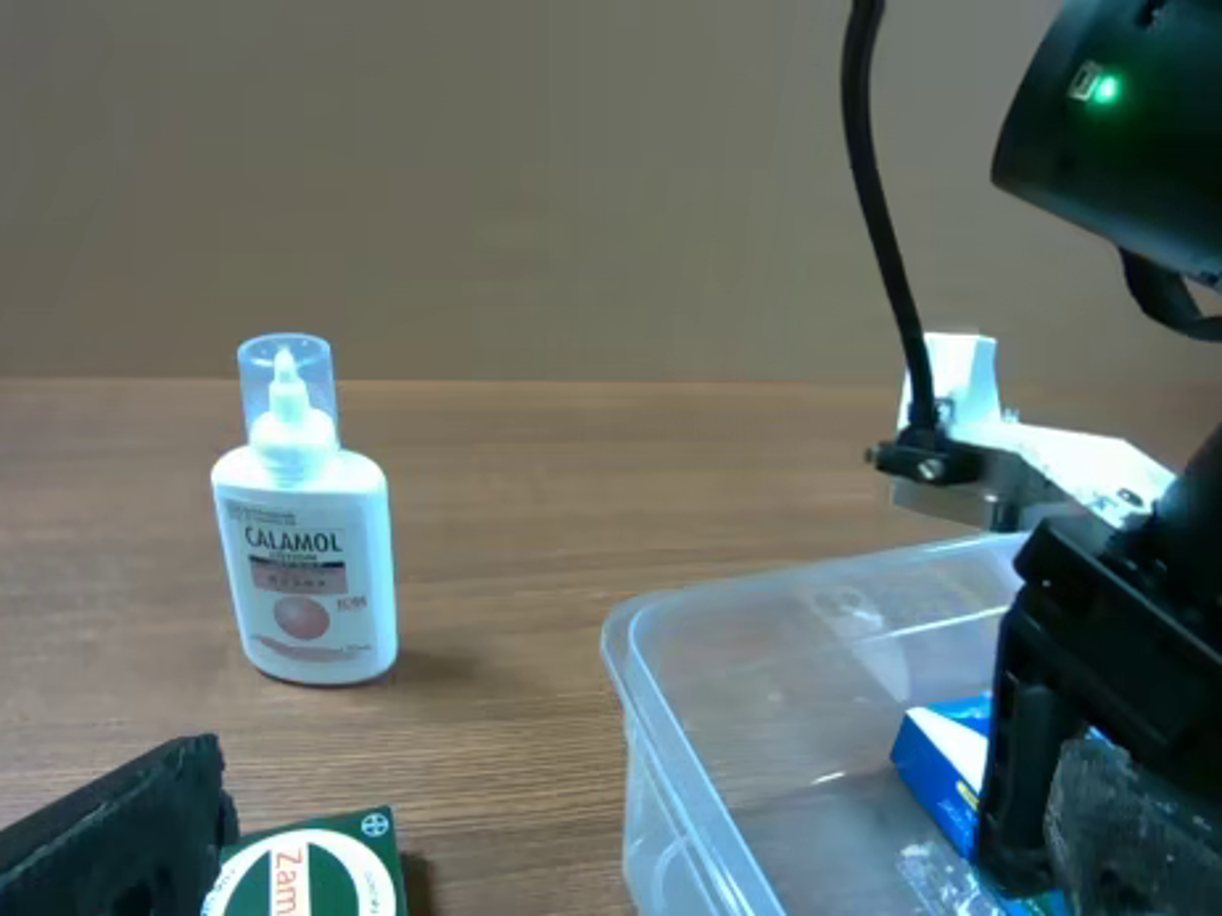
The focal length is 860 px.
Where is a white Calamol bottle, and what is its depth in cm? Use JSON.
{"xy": [299, 489], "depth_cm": 29.5}
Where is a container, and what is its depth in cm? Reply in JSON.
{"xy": [774, 669], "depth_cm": 29.0}
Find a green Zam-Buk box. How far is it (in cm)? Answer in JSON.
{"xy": [310, 888], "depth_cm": 23.7}
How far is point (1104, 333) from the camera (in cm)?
69.7
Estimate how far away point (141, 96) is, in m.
0.498
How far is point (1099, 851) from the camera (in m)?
0.085
